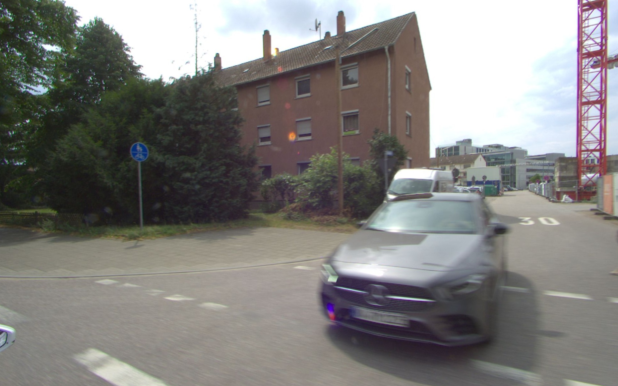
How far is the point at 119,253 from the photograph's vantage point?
337 inches

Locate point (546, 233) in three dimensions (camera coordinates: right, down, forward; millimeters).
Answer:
(8073, 1323, 11211)

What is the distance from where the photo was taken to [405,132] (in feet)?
67.4

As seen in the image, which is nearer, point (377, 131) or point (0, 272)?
point (0, 272)

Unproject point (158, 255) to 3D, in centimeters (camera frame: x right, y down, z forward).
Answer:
(-383, 153, 827)

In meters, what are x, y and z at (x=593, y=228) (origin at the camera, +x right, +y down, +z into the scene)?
(10.38, 1.24, 12.06)

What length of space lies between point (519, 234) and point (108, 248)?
1295cm

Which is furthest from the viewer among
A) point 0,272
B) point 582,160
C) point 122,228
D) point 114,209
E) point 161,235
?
point 582,160

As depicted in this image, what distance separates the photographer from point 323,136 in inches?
844

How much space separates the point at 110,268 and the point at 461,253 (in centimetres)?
707

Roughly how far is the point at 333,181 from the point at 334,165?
0.83m

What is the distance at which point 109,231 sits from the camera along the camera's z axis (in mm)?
11490

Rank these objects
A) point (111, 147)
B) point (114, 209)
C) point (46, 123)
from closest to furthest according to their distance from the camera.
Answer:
point (111, 147)
point (114, 209)
point (46, 123)

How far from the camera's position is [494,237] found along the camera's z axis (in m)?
3.87

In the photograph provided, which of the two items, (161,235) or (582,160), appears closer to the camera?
(161,235)

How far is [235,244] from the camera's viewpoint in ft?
31.8

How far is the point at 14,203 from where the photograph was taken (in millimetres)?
34965

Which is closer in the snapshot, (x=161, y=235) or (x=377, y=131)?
(x=161, y=235)

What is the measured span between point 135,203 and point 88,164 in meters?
2.41

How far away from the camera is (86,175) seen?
14.1 m

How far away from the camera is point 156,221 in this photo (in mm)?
14596

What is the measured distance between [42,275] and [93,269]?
2.87ft

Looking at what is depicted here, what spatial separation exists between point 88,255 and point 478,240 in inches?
350
